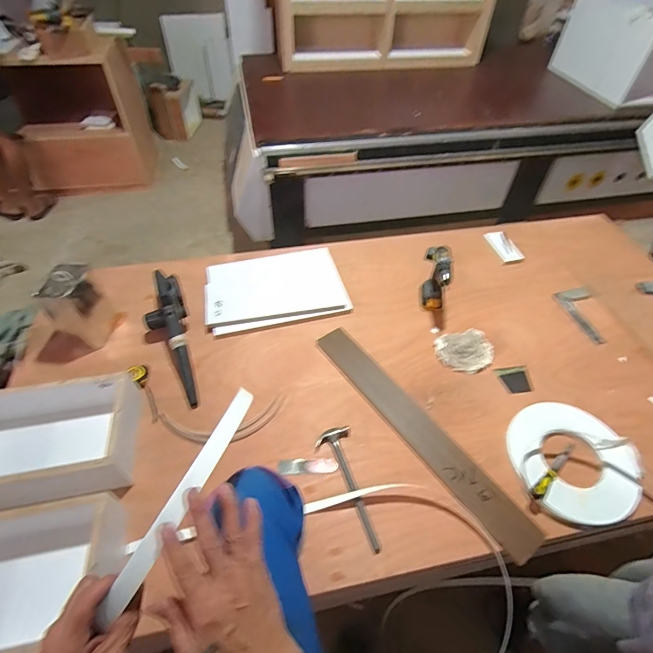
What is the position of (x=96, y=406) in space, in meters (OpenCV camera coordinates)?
(-0.657, 0.229, 1.099)

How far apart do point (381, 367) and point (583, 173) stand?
5.869ft

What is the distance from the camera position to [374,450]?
1.063 meters

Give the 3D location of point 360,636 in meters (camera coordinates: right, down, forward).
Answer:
(0.098, 0.892, 1.106)

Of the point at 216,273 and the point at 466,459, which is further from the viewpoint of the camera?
the point at 216,273

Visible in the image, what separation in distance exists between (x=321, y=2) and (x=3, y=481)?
2316 mm

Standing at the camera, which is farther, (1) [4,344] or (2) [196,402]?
(1) [4,344]

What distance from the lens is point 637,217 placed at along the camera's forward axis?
86.22 inches

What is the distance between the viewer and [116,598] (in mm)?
365

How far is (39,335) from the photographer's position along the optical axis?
1.291m

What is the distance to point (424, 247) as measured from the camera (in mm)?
1629

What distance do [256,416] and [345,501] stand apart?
1.112ft

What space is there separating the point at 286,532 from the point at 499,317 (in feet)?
3.656

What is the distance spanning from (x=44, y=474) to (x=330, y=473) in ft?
2.174

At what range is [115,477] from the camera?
92.1 centimetres

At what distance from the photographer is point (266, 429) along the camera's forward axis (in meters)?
1.084

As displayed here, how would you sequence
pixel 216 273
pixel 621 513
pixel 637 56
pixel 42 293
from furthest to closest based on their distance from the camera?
1. pixel 637 56
2. pixel 216 273
3. pixel 42 293
4. pixel 621 513

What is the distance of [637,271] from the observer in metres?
1.564

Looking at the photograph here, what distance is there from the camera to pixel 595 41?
6.533 feet

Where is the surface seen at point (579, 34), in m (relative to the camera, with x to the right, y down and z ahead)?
(1.355, -1.563, 2.060)

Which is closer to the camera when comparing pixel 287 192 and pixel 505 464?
pixel 505 464

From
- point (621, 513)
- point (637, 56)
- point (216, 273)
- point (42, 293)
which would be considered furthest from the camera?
point (637, 56)

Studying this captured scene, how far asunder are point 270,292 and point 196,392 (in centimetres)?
45.2
